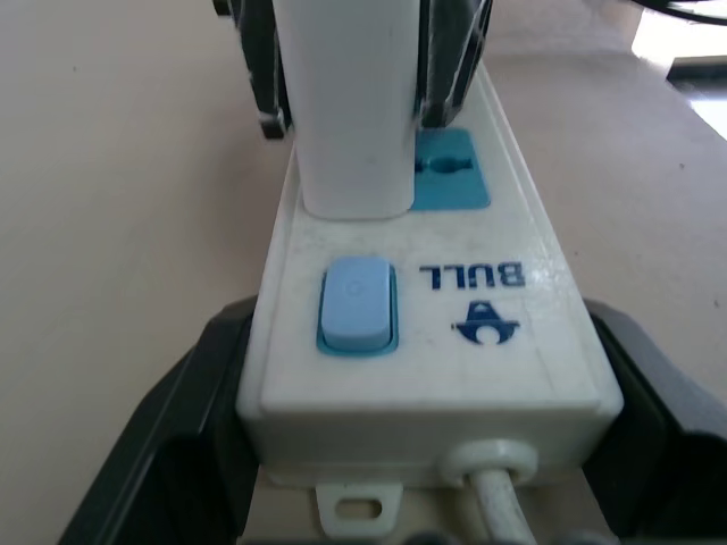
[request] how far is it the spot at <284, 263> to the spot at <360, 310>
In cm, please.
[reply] Around 2 centimeters.
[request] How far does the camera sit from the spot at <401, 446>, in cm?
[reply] 7 centimeters, roughly.
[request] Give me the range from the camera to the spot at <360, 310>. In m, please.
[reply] Roughly 0.07 meters from the viewpoint.
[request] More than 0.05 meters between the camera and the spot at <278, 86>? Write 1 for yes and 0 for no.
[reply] 1
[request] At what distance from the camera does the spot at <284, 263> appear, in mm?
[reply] 84 millimeters from the camera.
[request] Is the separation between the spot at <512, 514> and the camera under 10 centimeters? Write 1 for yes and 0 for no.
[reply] 1
